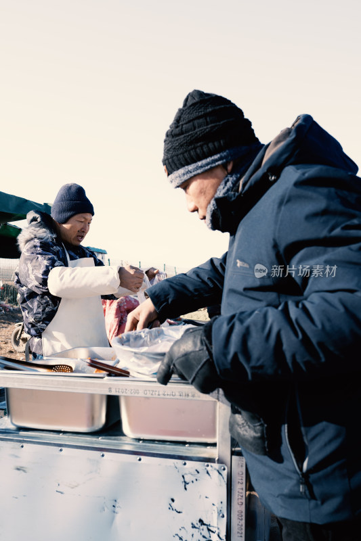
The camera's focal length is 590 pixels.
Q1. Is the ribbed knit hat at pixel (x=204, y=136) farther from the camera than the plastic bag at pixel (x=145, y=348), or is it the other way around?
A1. the plastic bag

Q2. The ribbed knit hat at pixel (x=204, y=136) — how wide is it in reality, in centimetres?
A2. 20 cm

